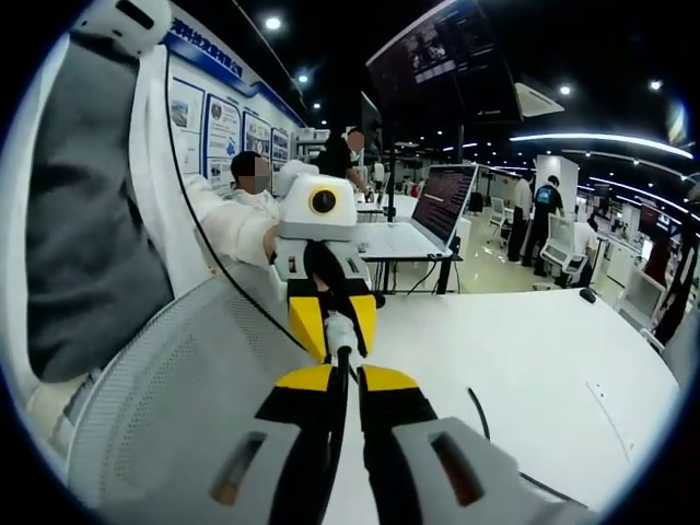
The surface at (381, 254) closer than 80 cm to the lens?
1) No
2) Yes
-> 2
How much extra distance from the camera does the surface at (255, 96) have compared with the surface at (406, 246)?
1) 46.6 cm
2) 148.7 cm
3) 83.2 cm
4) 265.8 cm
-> 2
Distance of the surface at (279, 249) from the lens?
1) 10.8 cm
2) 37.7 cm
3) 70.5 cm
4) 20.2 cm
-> 4
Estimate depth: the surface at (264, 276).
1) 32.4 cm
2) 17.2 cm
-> 1
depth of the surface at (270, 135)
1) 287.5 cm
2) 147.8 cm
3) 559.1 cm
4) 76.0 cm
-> 1
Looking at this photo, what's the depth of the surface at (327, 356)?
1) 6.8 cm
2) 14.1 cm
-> 2
